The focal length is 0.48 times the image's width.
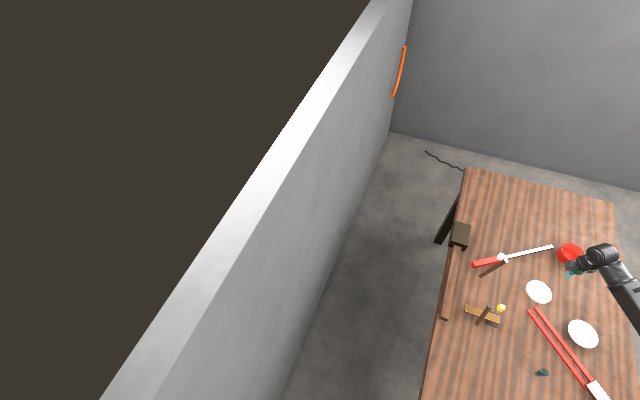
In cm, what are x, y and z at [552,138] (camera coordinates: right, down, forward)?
(189.8, -50.2, 256.0)

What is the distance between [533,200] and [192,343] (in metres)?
1.762

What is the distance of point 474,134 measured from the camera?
9.223ft

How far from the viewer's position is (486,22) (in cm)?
210.9

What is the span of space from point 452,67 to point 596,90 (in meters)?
0.963

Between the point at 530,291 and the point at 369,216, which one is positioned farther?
the point at 369,216

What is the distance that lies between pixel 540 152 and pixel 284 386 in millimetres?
2736

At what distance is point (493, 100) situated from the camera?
250.4 centimetres

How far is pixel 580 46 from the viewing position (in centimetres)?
201.2

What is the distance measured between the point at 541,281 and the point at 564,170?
184.4 centimetres

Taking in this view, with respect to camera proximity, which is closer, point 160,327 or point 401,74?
point 160,327

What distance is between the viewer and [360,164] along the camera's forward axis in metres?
2.146

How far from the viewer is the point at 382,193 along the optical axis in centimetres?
272.7

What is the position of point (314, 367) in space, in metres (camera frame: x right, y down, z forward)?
(-0.035, 1.056, 1.976)

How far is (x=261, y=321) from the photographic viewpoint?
3.695 ft

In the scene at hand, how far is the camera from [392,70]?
2.240 metres

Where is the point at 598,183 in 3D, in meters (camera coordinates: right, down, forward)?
(2.400, -0.142, 2.702)

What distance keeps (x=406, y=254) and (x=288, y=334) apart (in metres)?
1.168

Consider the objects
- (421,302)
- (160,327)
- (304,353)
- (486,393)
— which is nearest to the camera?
(160,327)

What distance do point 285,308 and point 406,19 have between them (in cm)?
202.4

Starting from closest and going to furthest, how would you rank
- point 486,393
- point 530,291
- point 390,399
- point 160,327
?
point 160,327 < point 486,393 < point 530,291 < point 390,399

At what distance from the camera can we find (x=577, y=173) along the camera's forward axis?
271.8cm
